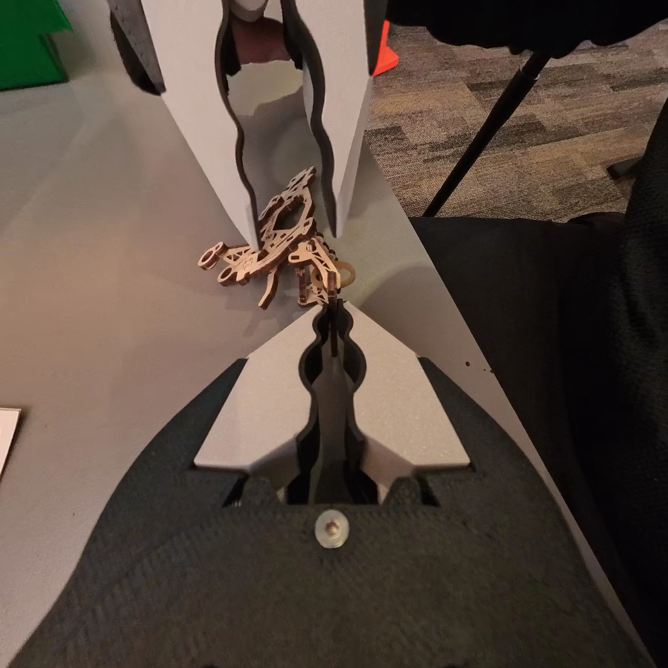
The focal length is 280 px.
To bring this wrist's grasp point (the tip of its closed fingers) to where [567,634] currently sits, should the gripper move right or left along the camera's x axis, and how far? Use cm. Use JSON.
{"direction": "right", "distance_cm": 3.2}

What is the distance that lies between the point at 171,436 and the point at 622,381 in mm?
185

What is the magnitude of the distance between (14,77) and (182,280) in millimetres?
164

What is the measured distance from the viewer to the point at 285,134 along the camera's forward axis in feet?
0.66

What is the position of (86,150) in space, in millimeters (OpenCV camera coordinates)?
(-150, -112, 170)

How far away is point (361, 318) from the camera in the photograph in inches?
4.55

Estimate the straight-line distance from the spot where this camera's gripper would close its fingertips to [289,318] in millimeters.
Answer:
28

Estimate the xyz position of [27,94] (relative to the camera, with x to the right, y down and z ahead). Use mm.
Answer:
(-191, -149, 174)

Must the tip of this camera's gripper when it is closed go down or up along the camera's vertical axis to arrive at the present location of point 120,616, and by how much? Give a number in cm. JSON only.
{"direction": "down", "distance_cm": 5.6}

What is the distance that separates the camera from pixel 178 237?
0.537 feet

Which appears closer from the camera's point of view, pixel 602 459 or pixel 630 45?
pixel 602 459

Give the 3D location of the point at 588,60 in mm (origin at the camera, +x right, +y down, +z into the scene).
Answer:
(1555, -1670, 1713)

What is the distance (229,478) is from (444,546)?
4.4cm

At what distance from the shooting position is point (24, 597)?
10.8cm

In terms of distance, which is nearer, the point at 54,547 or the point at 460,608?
the point at 460,608

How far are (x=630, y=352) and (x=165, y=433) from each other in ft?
0.62

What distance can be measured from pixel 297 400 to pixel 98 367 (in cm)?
11.9

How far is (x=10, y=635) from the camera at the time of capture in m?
0.10

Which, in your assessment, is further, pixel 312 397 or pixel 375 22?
pixel 375 22

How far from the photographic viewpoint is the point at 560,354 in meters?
0.19

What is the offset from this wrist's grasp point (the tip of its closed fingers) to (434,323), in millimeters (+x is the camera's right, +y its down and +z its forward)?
(63, 9, 25)

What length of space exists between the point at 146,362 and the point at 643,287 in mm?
243

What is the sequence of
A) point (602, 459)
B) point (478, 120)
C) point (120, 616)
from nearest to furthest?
1. point (120, 616)
2. point (602, 459)
3. point (478, 120)

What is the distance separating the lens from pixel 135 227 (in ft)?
0.53

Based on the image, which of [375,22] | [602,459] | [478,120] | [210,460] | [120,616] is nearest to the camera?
[120,616]

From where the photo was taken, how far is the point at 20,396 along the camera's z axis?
12.7 cm

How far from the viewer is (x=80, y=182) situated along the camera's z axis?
0.16 metres
